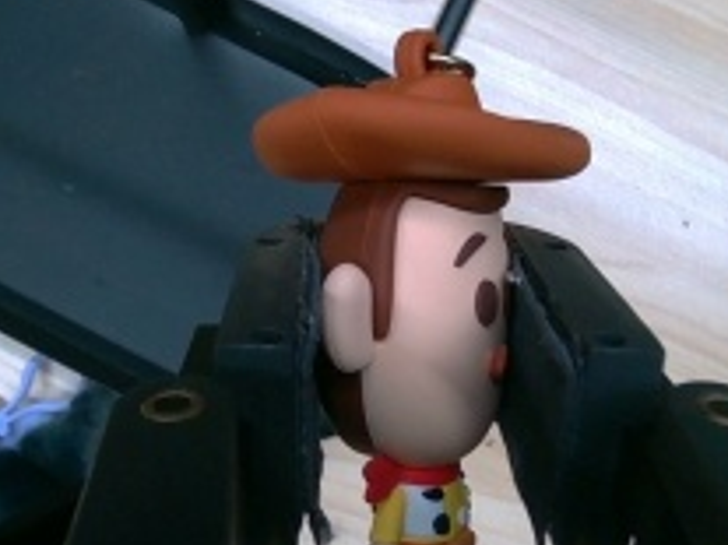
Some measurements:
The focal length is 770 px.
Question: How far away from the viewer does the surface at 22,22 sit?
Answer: Its depth is about 31.1 cm.

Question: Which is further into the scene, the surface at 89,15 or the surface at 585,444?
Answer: I'd go with the surface at 89,15.

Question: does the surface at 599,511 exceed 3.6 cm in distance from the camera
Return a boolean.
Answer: true

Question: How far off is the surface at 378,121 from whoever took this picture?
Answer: It's about 8.4 cm away.

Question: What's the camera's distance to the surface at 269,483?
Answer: 8.0 cm from the camera.

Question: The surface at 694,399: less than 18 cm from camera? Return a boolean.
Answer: true

